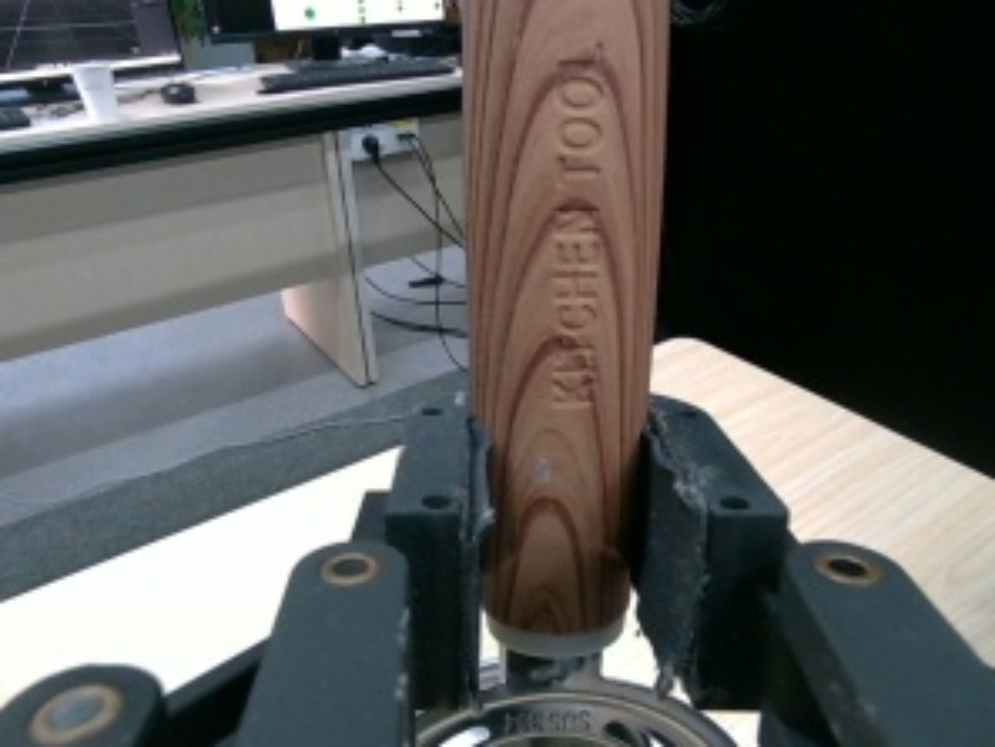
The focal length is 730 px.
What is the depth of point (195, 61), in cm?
214.6
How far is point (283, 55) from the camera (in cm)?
230.0
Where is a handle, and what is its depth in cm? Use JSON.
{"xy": [564, 303], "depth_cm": 9.1}
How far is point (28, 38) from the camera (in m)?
1.778
